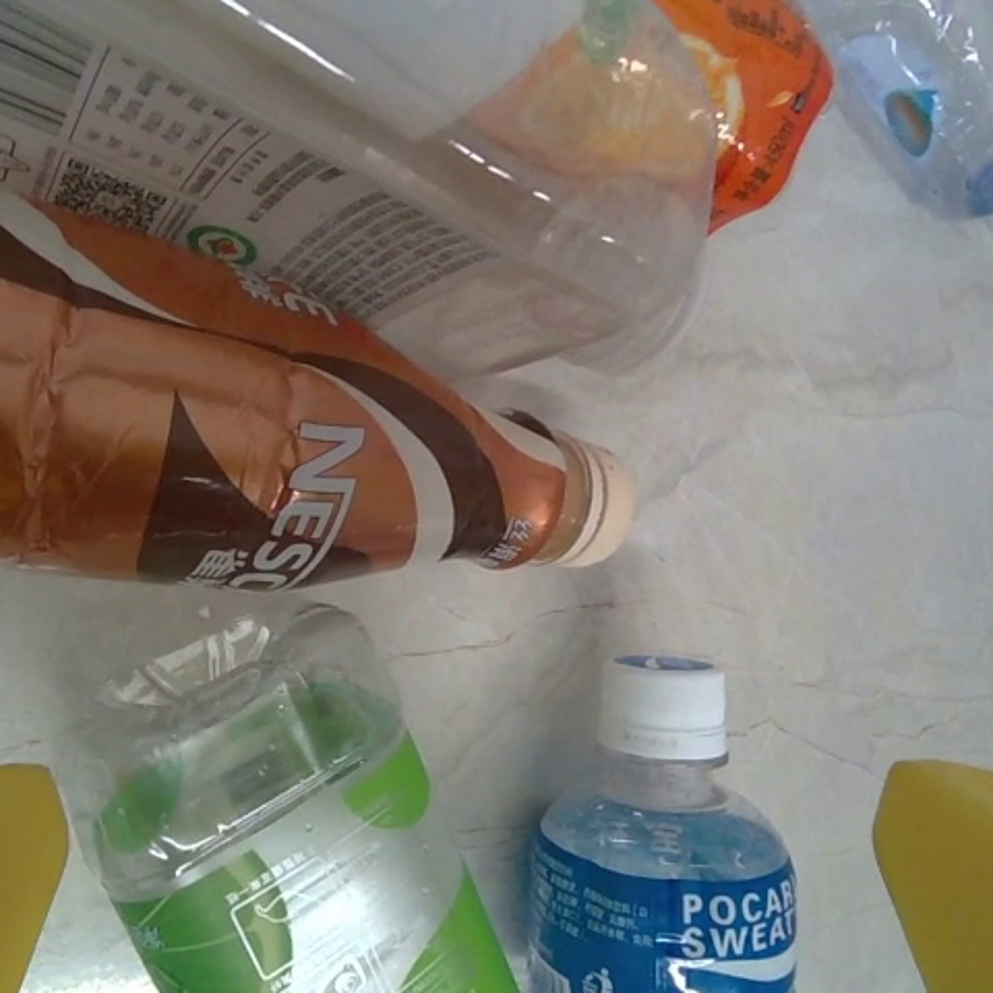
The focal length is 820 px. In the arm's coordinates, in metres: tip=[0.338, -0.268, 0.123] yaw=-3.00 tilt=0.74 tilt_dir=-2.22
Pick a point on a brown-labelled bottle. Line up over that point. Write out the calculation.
Brown-labelled bottle: pixel (226, 456)
Going straight down, the gripper lands at: (305, 724)
Error right in the image ≈ -0.016 m
Error up in the image ≈ 0.043 m
Image right, in the arm's axes = (cos(yaw), sin(yaw)) = (cos(-3.00), sin(-3.00)) = (-0.990, -0.141)
Image up, in the arm's axes = (-sin(yaw), cos(yaw)) = (0.141, -0.990)
Move = error right × image right + error up × image up = -0.016 × (-0.990, -0.141) + 0.043 × (0.141, -0.990) = (0.022, -0.040) m
New position = tip + move = (0.338, -0.268) + (0.022, -0.040) = (0.360, -0.308) m
Length of the move = √(0.022² + (-0.040)²) = 0.046 m
Lined up before moving (within 0.02 m)? 0.046 ≥ 0.02, so no
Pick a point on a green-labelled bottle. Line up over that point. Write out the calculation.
Green-labelled bottle: pixel (278, 820)
Going straight down, the gripper lands at: (305, 724)
Error right in the image ≈ -0.006 m
Error up in the image ≈ -0.014 m
Image right, in the arm's axes = (cos(yaw), sin(yaw)) = (cos(-3.00), sin(-3.00)) = (-0.990, -0.141)
Image up, in the arm's axes = (-sin(yaw), cos(yaw)) = (0.141, -0.990)
Move = error right × image right + error up × image up = -0.006 × (-0.990, -0.141) + (-0.014) × (0.141, -0.990) = (0.004, 0.015) m
New position = tip + move = (0.338, -0.268) + (0.004, 0.015) = (0.342, -0.253) m
Length of the move = √(0.004² + 0.015²) = 0.016 m
Lined up before moving (within 0.02 m)? 0.016 < 0.02, so yes
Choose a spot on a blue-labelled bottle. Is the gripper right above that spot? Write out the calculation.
Blue-labelled bottle: pixel (667, 882)
Going straight down, the gripper lands at: (305, 724)
Error right in the image ≈ 0.082 m
Error up in the image ≈ -0.044 m
Image right, in the arm's axes = (cos(yaw), sin(yaw)) = (cos(-3.00), sin(-3.00)) = (-0.990, -0.141)
Image up, in the arm's axes = (-sin(yaw), cos(yaw)) = (0.141, -0.990)
Move = error right × image right + error up × image up = 0.082 × (-0.990, -0.141) + (-0.044) × (0.141, -0.990) = (-0.087, 0.032) m
New position = tip + move = (0.338, -0.268) + (-0.087, 0.032) = (0.251, -0.236) m
Length of the move = √((-0.087)² + 0.032²) = 0.093 m
Lined up (within 0.02 m)? 0.093 ≥ 0.02, so no
